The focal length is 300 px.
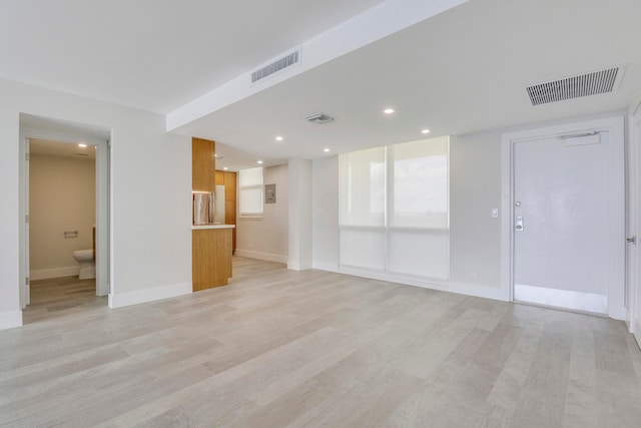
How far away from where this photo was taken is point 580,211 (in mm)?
3641

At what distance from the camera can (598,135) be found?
353 centimetres

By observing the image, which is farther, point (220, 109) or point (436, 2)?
point (220, 109)

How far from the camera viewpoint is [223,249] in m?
4.97

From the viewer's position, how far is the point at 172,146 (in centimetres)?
434

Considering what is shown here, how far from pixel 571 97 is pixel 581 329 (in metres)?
2.37

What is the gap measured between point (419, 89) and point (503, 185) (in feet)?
7.27

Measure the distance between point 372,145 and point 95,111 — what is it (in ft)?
12.9

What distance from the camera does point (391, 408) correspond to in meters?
1.82

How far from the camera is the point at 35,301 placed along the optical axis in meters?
4.03

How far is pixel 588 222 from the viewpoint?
3594 mm

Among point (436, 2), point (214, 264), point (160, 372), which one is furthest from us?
point (214, 264)

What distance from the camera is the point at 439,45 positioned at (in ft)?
6.63

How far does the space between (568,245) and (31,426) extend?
519cm

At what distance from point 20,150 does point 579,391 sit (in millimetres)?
5829

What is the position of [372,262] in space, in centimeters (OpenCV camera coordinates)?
(97, 91, 562)

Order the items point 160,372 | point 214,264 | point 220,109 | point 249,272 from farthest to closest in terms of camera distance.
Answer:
1. point 249,272
2. point 214,264
3. point 220,109
4. point 160,372

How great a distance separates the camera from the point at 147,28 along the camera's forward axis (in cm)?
219

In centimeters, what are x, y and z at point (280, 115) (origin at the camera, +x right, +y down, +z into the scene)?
(-47, -116, 353)

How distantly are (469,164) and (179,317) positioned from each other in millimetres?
4371

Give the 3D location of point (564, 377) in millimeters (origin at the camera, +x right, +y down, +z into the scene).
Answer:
(1782, 1193, 2182)

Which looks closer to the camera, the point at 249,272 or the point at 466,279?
the point at 466,279

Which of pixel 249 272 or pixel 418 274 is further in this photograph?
pixel 249 272
